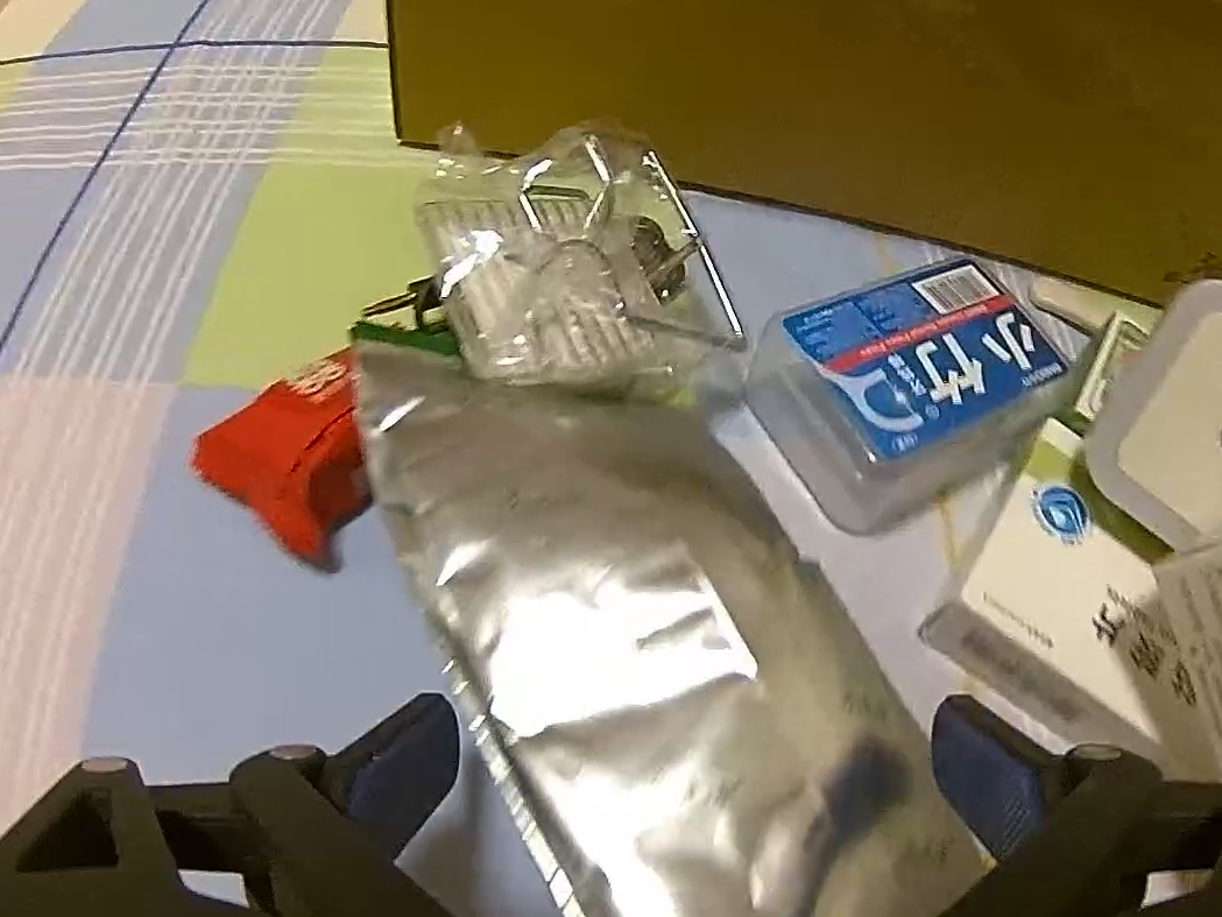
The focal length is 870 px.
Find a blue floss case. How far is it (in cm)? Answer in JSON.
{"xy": [915, 383], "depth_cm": 22.5}
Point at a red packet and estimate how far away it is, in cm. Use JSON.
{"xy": [287, 463], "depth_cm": 18.5}
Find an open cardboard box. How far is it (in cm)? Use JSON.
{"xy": [823, 22], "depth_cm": 22.7}
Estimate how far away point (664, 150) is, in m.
0.27
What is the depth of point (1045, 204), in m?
0.28
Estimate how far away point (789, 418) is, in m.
0.24
